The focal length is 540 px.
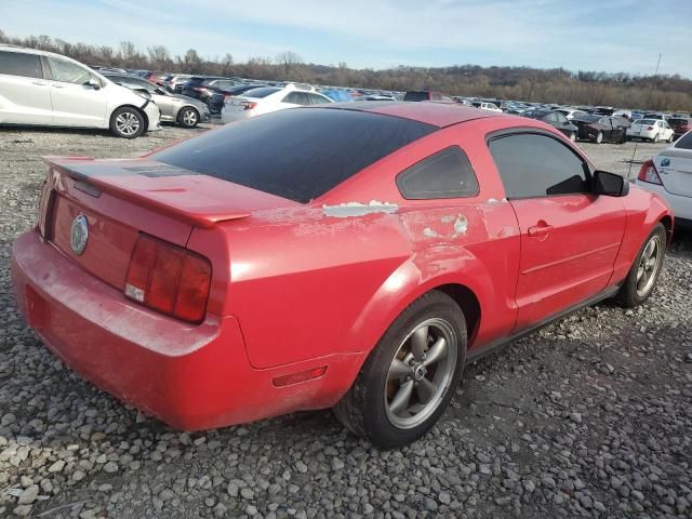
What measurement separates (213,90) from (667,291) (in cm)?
2102

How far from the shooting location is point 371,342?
6.95ft

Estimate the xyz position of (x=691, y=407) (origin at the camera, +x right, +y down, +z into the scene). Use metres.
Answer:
(1.93, 0.82, 3.01)

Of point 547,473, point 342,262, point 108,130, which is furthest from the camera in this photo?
point 108,130

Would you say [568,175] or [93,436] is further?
[568,175]

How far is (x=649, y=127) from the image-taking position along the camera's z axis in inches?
1150

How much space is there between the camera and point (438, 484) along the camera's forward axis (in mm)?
2238

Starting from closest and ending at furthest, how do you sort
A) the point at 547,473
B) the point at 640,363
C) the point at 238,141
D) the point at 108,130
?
the point at 547,473, the point at 238,141, the point at 640,363, the point at 108,130

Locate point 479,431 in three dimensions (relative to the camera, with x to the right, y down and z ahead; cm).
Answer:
(65, 84, 262)

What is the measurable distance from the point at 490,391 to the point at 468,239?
1003 mm

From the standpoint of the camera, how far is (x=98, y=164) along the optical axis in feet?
7.88

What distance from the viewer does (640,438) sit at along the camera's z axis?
2.68m

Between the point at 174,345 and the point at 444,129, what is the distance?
5.42 ft

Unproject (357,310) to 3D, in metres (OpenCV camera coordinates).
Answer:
(0.04, 0.19, 2.04)

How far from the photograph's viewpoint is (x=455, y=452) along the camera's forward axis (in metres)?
2.46

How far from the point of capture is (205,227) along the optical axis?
1782mm

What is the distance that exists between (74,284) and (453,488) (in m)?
1.72

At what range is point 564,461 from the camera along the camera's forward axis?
2.46m

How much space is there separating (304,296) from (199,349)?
1.30ft

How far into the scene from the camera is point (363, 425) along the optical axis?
7.43 ft

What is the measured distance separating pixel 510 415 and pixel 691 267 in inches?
161

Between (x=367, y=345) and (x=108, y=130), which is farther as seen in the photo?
(x=108, y=130)
